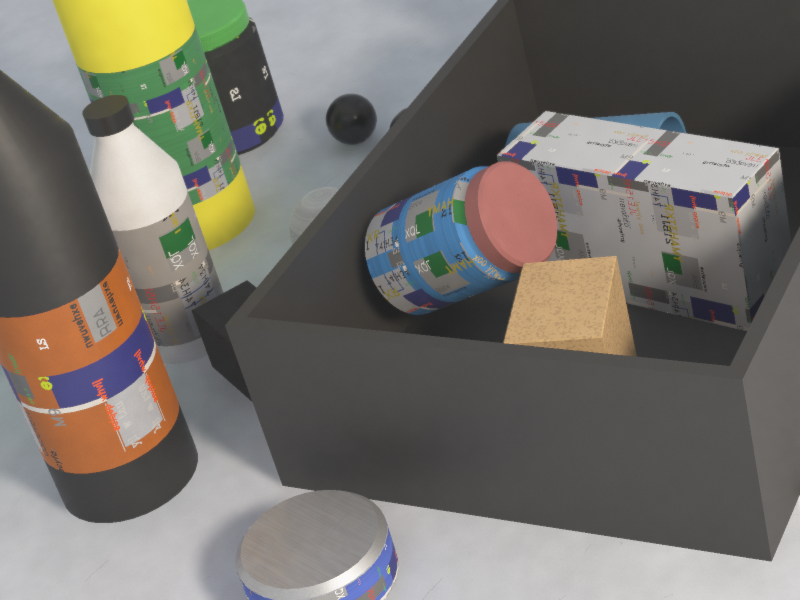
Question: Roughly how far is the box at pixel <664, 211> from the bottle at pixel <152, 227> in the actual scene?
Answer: ~0.325 m

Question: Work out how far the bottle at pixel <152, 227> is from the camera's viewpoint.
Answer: ~1.131 m

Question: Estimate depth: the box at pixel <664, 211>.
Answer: ~1.052 m

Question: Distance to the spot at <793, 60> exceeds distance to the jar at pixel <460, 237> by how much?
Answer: ~0.159 m

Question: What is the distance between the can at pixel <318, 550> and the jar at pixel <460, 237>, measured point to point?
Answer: ~0.203 m

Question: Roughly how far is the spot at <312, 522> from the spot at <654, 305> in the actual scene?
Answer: ~0.275 m

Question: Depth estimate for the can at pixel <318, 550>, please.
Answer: ~0.947 m

